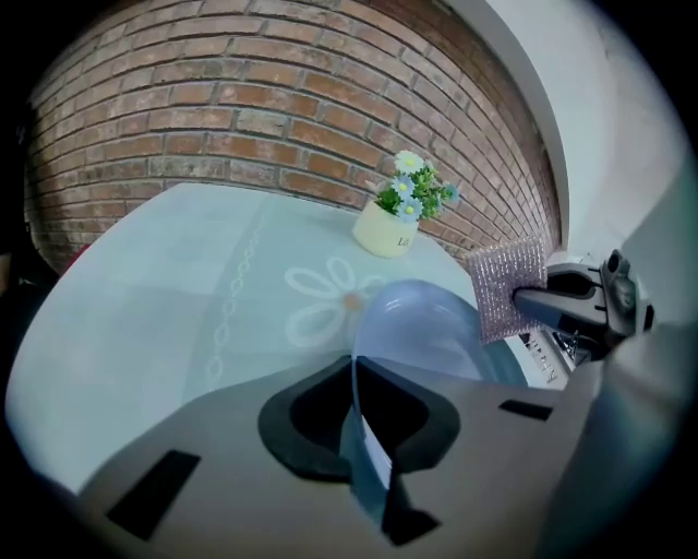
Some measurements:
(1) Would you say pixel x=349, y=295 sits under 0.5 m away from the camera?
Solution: Yes.
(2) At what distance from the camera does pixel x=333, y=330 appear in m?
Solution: 0.144
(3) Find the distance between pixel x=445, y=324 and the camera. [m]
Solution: 0.186
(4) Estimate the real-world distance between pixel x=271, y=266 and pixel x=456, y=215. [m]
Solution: 0.668
